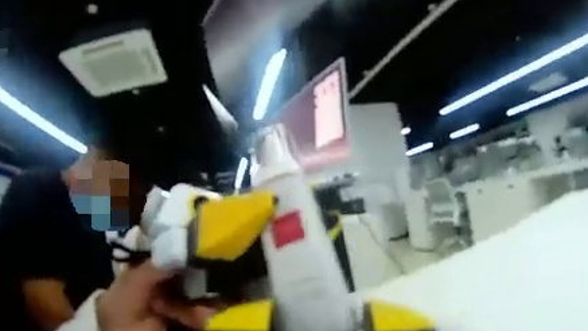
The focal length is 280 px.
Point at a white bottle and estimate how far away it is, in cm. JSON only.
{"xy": [312, 296], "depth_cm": 11.4}
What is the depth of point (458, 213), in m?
2.92
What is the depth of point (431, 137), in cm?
516.2
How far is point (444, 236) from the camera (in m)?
3.24
